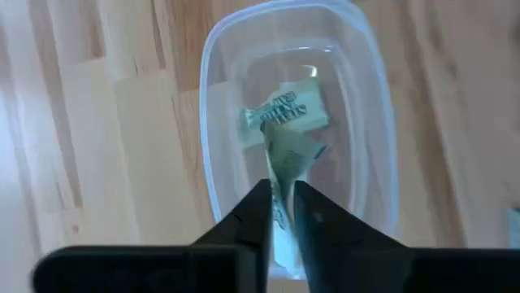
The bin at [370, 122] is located 10.2 centimetres from the end effector's fingertips.
